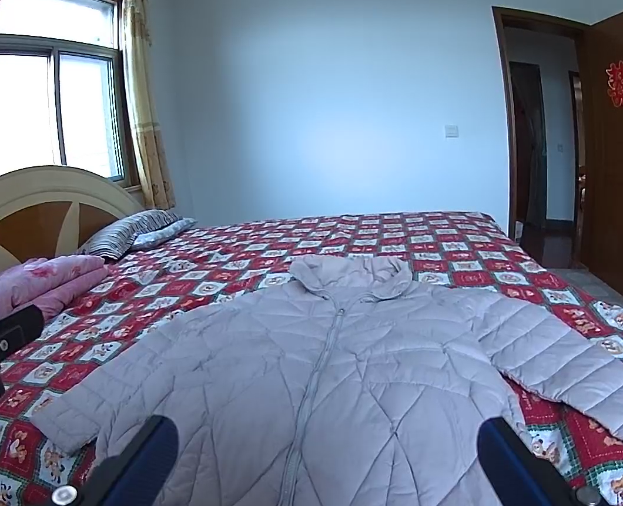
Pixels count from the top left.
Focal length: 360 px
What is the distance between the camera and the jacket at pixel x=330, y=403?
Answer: 38 cm
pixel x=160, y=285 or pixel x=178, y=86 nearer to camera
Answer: Pixel x=160, y=285
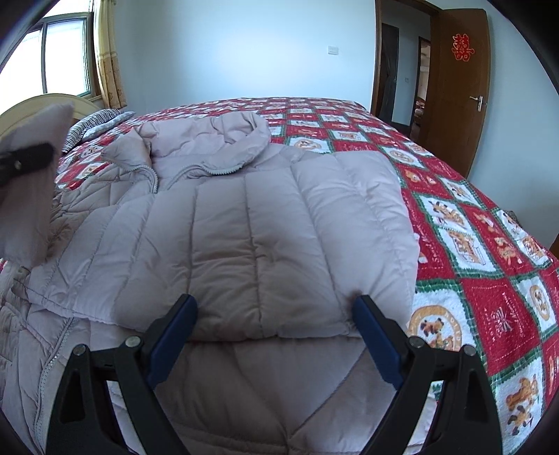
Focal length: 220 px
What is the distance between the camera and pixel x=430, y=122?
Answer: 166 cm
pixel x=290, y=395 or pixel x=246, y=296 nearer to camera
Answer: Pixel x=290, y=395
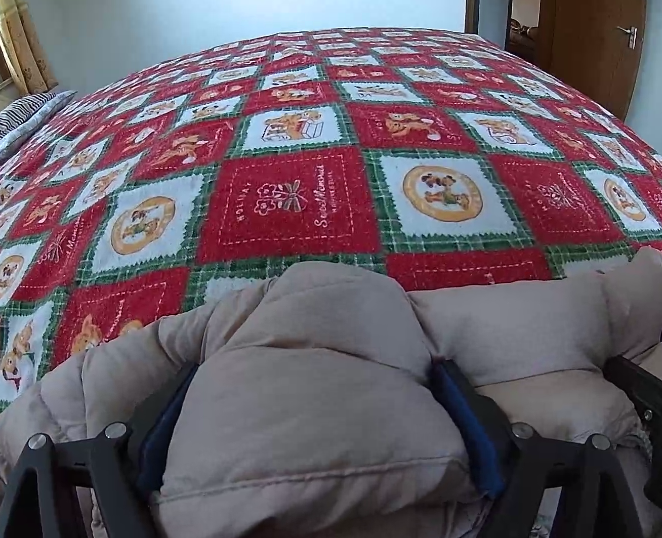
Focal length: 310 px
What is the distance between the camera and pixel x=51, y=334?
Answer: 13 cm
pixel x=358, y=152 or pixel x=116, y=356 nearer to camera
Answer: Pixel x=116, y=356
